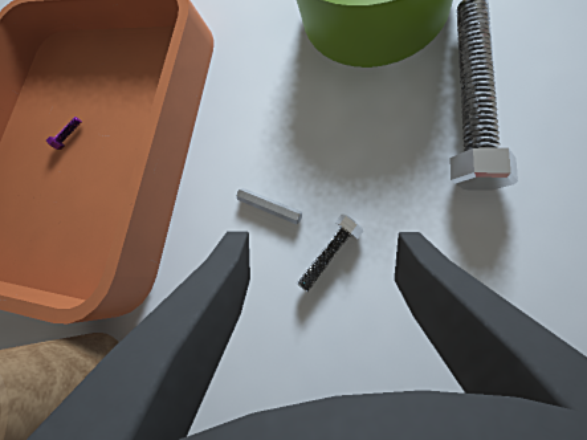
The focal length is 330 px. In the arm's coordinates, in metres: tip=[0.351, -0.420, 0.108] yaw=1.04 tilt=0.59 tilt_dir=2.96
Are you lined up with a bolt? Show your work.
Bolt: pixel (323, 259)
Where the gripper would land: (335, 262)
Gap right in the picture ≈ -0.005 m
Gap up in the picture ≈ 0.001 m
Picture right, in the arm's axes = (cos(yaw), sin(yaw)) = (cos(1.04), sin(1.04)) = (0.506, 0.862)
Picture up, in the arm's axes = (-sin(yaw), cos(yaw)) = (-0.862, 0.506)
Move = gap right × picture right + gap up × picture up = -0.005 × (0.506, 0.862) + 0.001 × (-0.862, 0.506) = (-0.003, -0.004) m
New position = tip + move = (0.351, -0.420) + (-0.003, -0.004) = (0.348, -0.424) m
Length of the move = √((-0.003)² + (-0.004)²) = 0.005 m
Lined up (within 0.02 m)? 0.005 < 0.02, so yes
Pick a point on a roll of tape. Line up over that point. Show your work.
Roll of tape: pixel (378, 12)
Where the gripper would land: (335, 262)
Gap right in the picture ≈ 0.029 m
Gap up in the picture ≈ 0.114 m
Picture right, in the arm's axes = (cos(yaw), sin(yaw)) = (cos(1.04), sin(1.04)) = (0.506, 0.862)
Picture up, in the arm's axes = (-sin(yaw), cos(yaw)) = (-0.862, 0.506)
Move = gap right × picture right + gap up × picture up = 0.029 × (0.506, 0.862) + 0.114 × (-0.862, 0.506) = (-0.084, 0.083) m
New position = tip + move = (0.351, -0.420) + (-0.084, 0.083) = (0.267, -0.337) m
Length of the move = √((-0.084)² + 0.083²) = 0.118 m
Lined up to begin with (within 0.02 m)? 0.118 ≥ 0.02, so no
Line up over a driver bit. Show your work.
Driver bit: pixel (269, 206)
Where the gripper would land: (335, 262)
Gap right in the picture ≈ -0.035 m
Gap up in the picture ≈ 0.030 m
Picture right, in the arm's axes = (cos(yaw), sin(yaw)) = (cos(1.04), sin(1.04)) = (0.506, 0.862)
Picture up, in the arm's axes = (-sin(yaw), cos(yaw)) = (-0.862, 0.506)
Move = gap right × picture right + gap up × picture up = -0.035 × (0.506, 0.862) + 0.030 × (-0.862, 0.506) = (-0.044, -0.015) m
New position = tip + move = (0.351, -0.420) + (-0.044, -0.015) = (0.307, -0.435) m
Length of the move = √((-0.044)² + (-0.015)²) = 0.046 m
Lined up to begin with (within 0.02 m)? 0.046 ≥ 0.02, so no
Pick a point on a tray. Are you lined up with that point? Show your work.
Tray: pixel (78, 188)
Where the gripper would land: (335, 262)
Gap right in the picture ≈ -0.172 m
Gap up in the picture ≈ 0.050 m
Picture right, in the arm's axes = (cos(yaw), sin(yaw)) = (cos(1.04), sin(1.04)) = (0.506, 0.862)
Picture up, in the arm's axes = (-sin(yaw), cos(yaw)) = (-0.862, 0.506)
Move = gap right × picture right + gap up × picture up = -0.172 × (0.506, 0.862) + 0.050 × (-0.862, 0.506) = (-0.130, -0.123) m
New position = tip + move = (0.351, -0.420) + (-0.130, -0.123) = (0.221, -0.543) m
Length of the move = √((-0.130)² + (-0.123)²) = 0.179 m
Lined up (within 0.02 m)? 0.179 ≥ 0.02, so no
